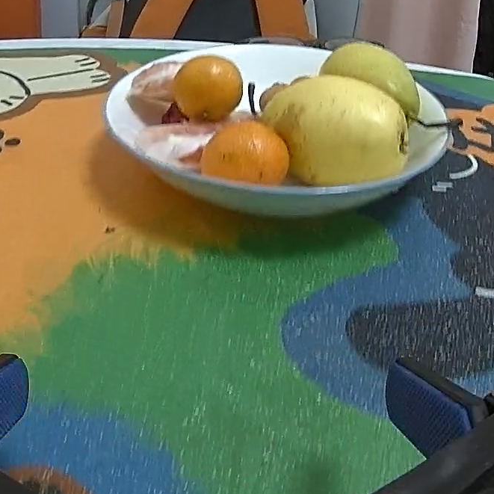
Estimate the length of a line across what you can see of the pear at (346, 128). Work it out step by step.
Actual size ~ 6.5 cm
Edges: (279, 135), (408, 123)
Size in pixels = sqrt((408 - 279)**2 + (135 - 123)**2) = 130 px
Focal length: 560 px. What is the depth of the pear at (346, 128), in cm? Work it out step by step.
Distance from the camera = focal length * actual size / size in pixels = 560 * 6.5 / 130 = 28.0 cm
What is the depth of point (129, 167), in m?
0.34
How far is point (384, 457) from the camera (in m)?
0.17
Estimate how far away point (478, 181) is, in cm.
32.3
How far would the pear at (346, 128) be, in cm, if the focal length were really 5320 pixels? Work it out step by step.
Distance from the camera = focal length * actual size / size in pixels = 5320 * 6.5 / 130 = 266.0 cm
